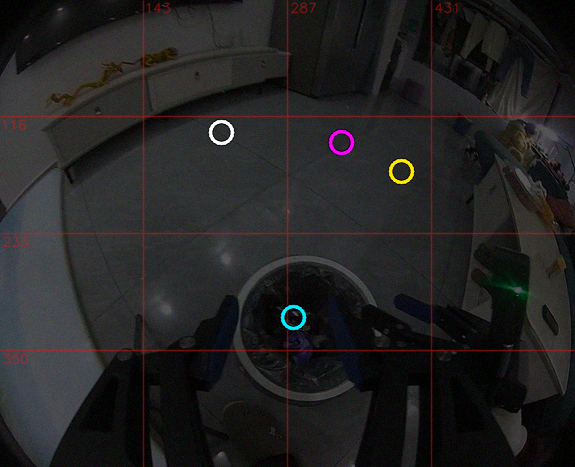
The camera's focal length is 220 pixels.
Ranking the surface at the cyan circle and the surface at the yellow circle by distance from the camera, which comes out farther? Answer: the surface at the yellow circle
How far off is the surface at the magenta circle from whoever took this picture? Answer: 116.3 centimeters
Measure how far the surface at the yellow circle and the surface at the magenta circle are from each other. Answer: 39.0 centimeters
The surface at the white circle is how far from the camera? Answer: 107.3 centimeters
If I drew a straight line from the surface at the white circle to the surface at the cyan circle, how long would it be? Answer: 106.2 centimeters
